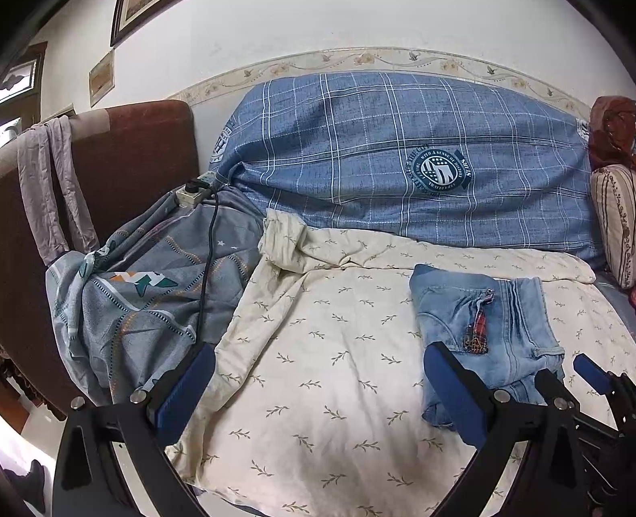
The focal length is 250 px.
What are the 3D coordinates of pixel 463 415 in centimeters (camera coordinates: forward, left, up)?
(6.4, -5.2, -5.5)

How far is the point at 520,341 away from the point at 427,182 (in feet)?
1.229

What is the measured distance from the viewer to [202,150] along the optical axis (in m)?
0.919

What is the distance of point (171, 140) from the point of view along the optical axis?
2.432 ft

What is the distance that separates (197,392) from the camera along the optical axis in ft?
0.265

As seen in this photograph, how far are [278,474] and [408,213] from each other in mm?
515

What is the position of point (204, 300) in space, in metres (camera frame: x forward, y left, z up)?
(0.336, 0.168, -0.060)

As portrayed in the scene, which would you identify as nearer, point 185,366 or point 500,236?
point 185,366

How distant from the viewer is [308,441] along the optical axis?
0.206 metres

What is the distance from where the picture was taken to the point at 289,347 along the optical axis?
1.062ft

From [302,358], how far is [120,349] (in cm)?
23.8

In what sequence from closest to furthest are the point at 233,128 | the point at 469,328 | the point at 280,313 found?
1. the point at 469,328
2. the point at 280,313
3. the point at 233,128

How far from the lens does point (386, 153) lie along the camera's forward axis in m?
0.525

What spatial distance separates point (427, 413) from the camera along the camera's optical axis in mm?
187

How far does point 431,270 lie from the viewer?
1.124 feet

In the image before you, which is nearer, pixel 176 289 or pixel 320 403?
pixel 320 403

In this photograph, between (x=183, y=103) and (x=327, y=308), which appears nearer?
(x=327, y=308)

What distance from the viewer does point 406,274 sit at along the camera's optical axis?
0.446 meters

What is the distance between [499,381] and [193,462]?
1.064ft

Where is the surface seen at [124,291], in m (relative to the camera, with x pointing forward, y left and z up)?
(0.256, 0.261, -0.040)

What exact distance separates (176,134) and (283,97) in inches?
20.11

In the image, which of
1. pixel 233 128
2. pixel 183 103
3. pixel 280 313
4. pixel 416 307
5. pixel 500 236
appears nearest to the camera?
pixel 416 307

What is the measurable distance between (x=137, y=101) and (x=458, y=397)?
1.507 meters
